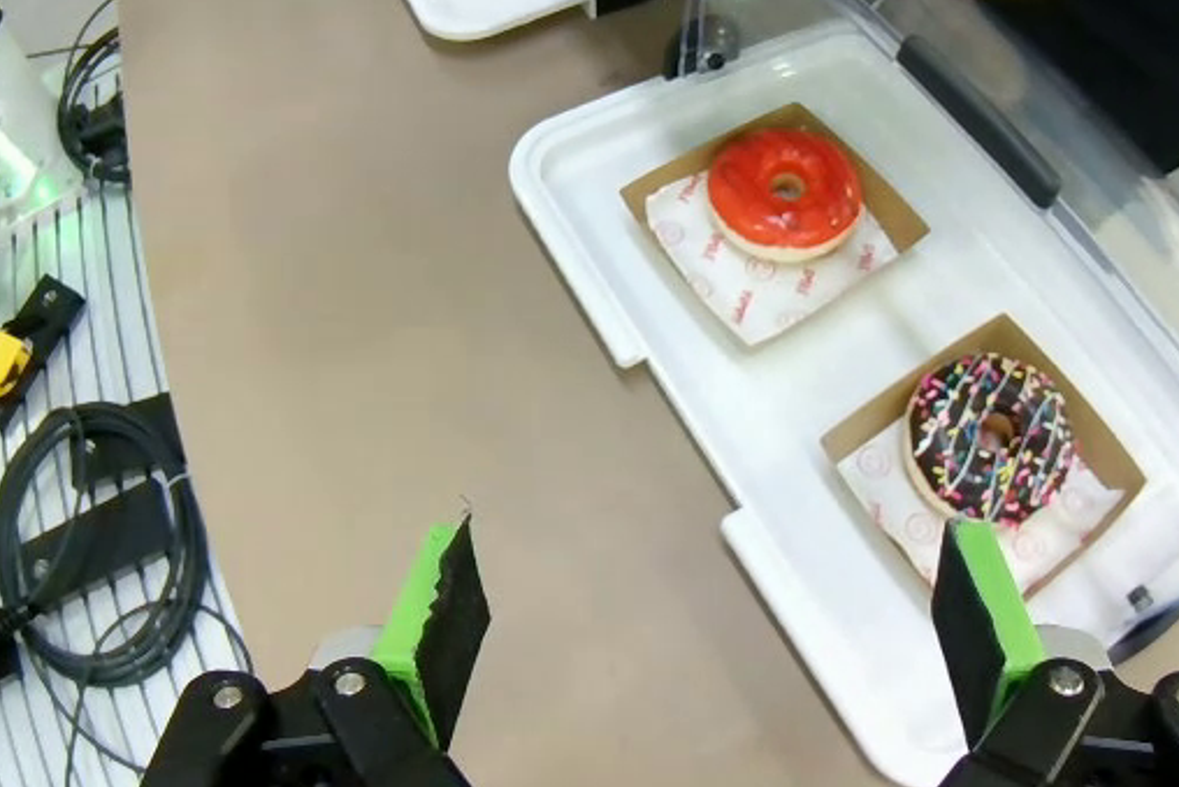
**Question:** If you're looking at the red donut at (785,184) in the image and want to look at the sprinkled donut at (992,442) next, which way do you shift your gaze, left or right?
**Answer:** right

**Question:** To swap the places of the sprinkled donut at (992,442) and the red donut at (785,184), which way in the image must the red donut at (785,184) move, left or right?
**Answer:** right

